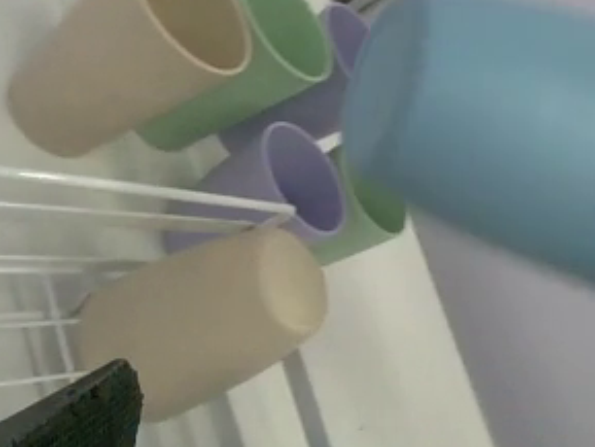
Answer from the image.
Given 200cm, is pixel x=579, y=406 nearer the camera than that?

Yep.

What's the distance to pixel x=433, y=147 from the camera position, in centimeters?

20.2cm.

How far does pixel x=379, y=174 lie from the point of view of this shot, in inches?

8.4in.

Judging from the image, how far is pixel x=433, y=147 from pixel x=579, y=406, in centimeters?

69.6cm.

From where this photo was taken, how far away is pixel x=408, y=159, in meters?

0.206m.

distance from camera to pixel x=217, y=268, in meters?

0.364m.

